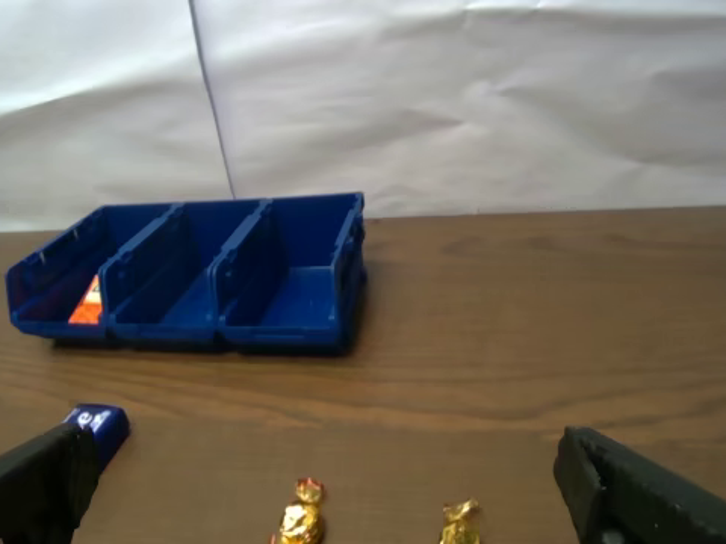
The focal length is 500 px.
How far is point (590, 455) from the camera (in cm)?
8.8
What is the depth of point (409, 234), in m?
0.56
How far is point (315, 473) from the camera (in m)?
0.30
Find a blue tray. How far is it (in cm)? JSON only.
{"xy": [229, 272], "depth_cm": 39.6}
